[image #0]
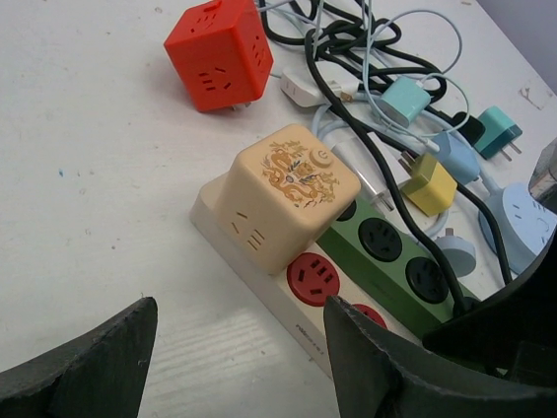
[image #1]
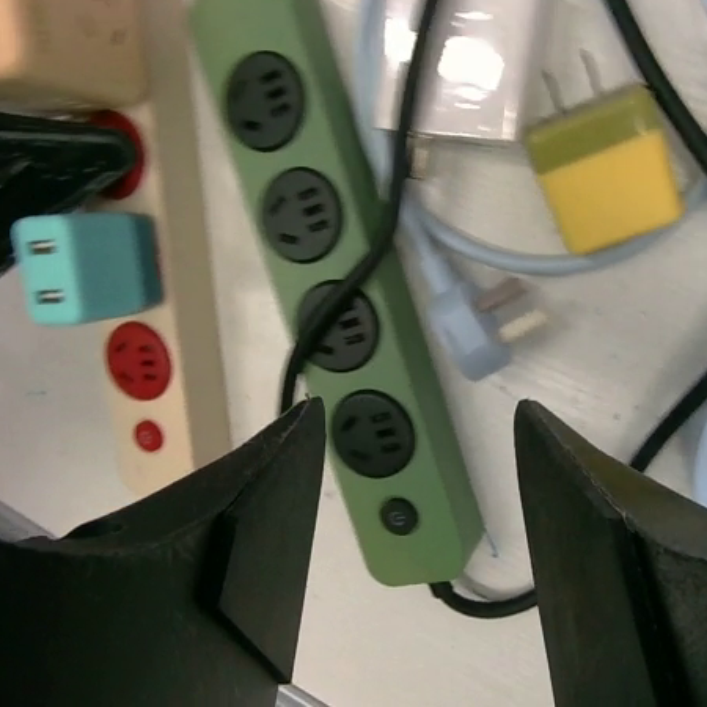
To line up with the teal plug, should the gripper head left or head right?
left
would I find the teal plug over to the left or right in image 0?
right
